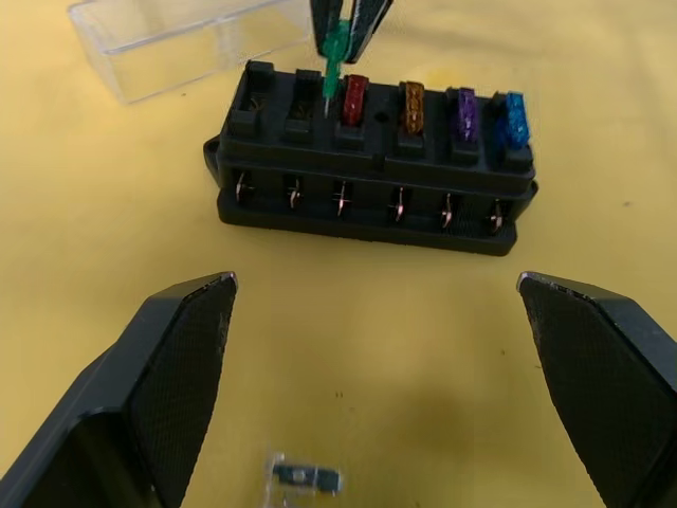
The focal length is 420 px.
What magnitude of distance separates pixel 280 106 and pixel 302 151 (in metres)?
0.019

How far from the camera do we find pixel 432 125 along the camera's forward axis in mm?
127

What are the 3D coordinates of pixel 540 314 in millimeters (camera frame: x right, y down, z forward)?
(45, 14, 93)

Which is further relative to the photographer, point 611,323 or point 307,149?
point 307,149

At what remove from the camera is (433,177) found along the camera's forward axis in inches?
4.79

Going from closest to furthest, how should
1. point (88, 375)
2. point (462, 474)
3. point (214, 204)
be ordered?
point (88, 375), point (462, 474), point (214, 204)

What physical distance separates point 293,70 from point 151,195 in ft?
0.259

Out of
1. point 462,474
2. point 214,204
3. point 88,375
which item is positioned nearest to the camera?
point 88,375

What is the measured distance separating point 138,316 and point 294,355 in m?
0.048

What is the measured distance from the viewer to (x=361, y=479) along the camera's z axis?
9.5 cm

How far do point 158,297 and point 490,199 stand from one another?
9.6 cm

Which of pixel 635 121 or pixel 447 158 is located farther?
pixel 635 121

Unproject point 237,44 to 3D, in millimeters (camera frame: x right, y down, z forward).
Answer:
(-40, -84, 170)

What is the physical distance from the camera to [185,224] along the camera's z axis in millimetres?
135

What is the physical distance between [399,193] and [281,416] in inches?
2.77

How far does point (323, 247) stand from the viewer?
5.33 inches

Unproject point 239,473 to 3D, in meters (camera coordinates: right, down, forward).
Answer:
(-0.021, 0.049, 0.092)

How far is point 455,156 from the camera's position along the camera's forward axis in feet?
0.390

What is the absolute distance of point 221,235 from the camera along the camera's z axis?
0.134 meters

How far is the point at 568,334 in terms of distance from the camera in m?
0.081

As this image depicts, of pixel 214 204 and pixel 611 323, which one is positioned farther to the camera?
pixel 214 204

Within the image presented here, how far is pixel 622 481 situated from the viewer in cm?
6.5

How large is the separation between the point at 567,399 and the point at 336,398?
0.051m
